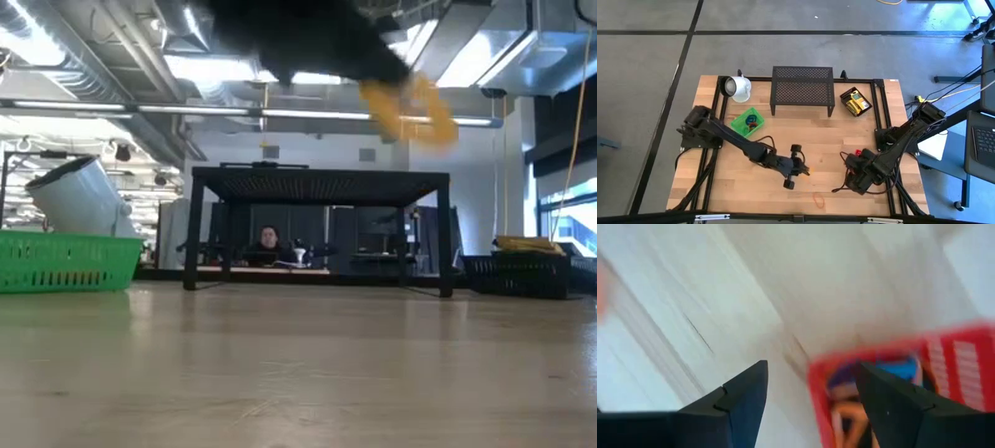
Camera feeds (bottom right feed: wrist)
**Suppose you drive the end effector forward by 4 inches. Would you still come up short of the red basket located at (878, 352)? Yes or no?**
No.

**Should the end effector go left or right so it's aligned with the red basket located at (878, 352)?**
My answer: right.

